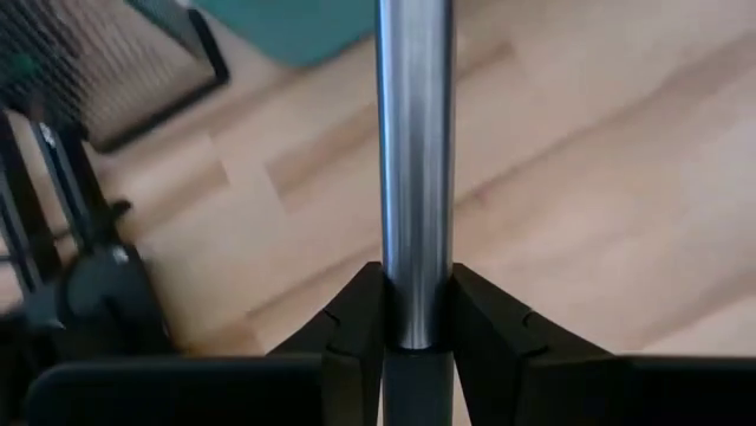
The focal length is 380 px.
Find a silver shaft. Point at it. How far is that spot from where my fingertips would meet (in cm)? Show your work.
Where the fingertips would meet: pixel (416, 284), depth ≈ 11.0 cm
Silver shaft: pixel (416, 21), depth ≈ 8.0 cm
Forward = object depth − fingertip depth = 8.0 − 11.0 = -3.0 cm
Right of the fingertips ≈ -0.3 cm
Down from the fingertips ≈ -6.0 cm
Total distance = √(forward² + right² + down²) = √((-3.0)² + (-0.3)² + (-6.0)²) = 6.7 cm
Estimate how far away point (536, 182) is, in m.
0.258
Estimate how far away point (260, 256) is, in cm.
28.0
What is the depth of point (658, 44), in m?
0.255
